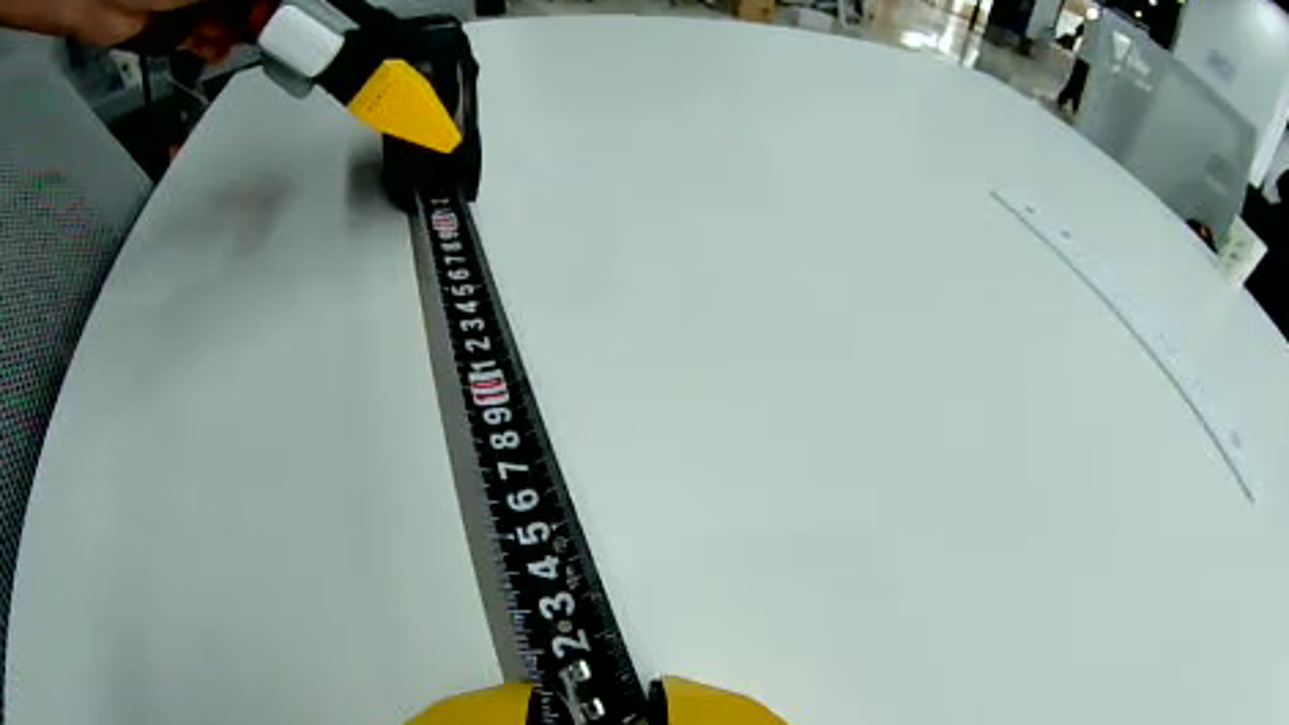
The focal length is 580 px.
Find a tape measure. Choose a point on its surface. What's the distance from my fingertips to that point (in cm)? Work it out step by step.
Where the fingertips would meet: pixel (616, 659), depth: about 12.5 cm
Tape measure: pixel (521, 518), depth: about 13.8 cm
Ahead = object depth - fingertip depth = 13.8 - 12.5 = 1.3 cm
Right of the fingertips: about -2.3 cm
Down from the fingertips: about -3.2 cm
Distance = sqrt(ahead^2 + right^2 + down^2) = sqrt(1.3^2 + (-2.3)^2 + (-3.2)^2) = 4.1 cm
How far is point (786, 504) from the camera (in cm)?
16.5
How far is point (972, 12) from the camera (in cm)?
343.1
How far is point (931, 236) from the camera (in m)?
0.282
